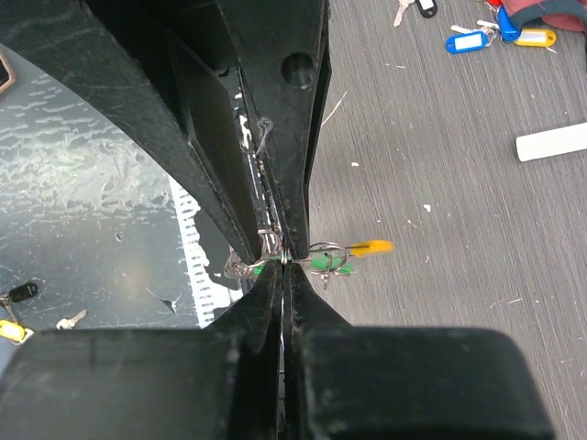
* **camera range to the point at [79, 232]:** 20.6in
* **the point at [41, 256] farther than the point at [461, 16] by:** 3.2in
* **the point at [111, 232] to the point at [281, 185] depth separation:** 15.9in
* **the point at [178, 256] depth from viewpoint:** 19.7in
* **the point at [416, 220] distance to camera:** 17.9in
